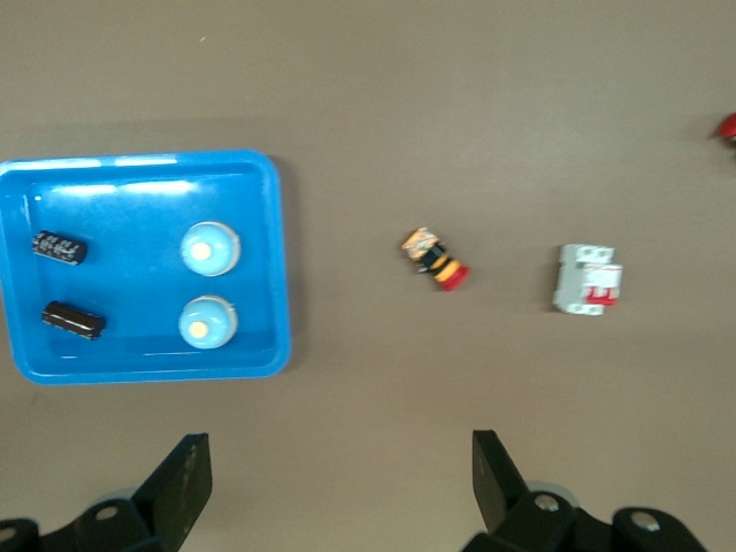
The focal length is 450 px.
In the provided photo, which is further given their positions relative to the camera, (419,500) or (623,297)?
(419,500)

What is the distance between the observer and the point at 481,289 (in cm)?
54.1

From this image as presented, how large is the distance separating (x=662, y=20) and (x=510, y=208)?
263 millimetres

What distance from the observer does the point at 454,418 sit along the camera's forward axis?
0.568 m

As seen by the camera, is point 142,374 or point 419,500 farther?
point 419,500

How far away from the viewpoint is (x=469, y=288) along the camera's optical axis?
54.0 cm

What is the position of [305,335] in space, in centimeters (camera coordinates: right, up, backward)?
(-8.1, -7.1, -55.1)

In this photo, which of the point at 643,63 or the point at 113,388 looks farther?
the point at 113,388

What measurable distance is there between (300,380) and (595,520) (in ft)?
1.578

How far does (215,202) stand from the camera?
524 mm

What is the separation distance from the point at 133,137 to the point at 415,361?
42.9 cm

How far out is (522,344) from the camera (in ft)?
1.809

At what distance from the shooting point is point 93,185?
52.2 centimetres

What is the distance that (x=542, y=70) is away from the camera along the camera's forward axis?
1.641 feet

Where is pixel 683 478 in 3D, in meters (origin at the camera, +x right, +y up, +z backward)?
(0.410, -0.264, -0.578)

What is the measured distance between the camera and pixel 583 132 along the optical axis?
0.511 metres

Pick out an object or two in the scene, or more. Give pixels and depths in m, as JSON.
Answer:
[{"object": "tray", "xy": [139, 185], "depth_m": 0.521}, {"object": "capacitors", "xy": [61, 246], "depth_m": 0.513}, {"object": "bells", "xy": [208, 248], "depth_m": 0.490}]

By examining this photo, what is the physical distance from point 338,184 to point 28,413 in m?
0.500
